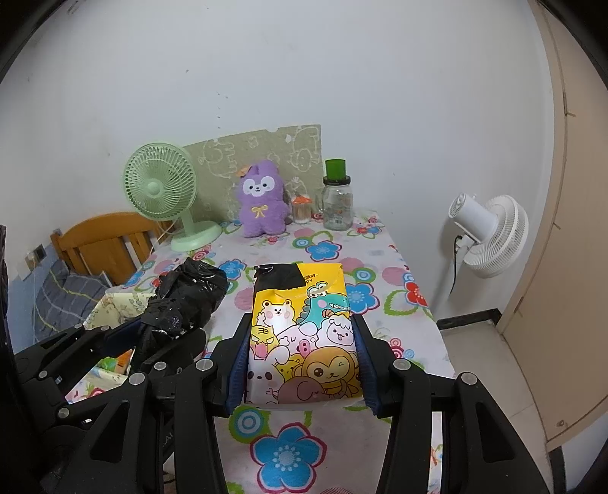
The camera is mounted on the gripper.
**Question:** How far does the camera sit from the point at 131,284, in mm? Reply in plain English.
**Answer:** The point at 131,284 is at a depth of 504 millimetres.

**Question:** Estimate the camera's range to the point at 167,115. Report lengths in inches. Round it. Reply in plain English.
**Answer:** From the lens, the point at 167,115 is about 22 inches away.

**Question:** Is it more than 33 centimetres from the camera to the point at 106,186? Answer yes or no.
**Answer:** Yes.

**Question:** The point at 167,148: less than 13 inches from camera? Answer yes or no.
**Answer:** No.

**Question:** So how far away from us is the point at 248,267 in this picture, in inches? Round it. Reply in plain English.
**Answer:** The point at 248,267 sits 20 inches from the camera.

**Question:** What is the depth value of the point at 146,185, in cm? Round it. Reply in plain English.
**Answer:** The camera sees the point at 146,185 at a depth of 46 centimetres.

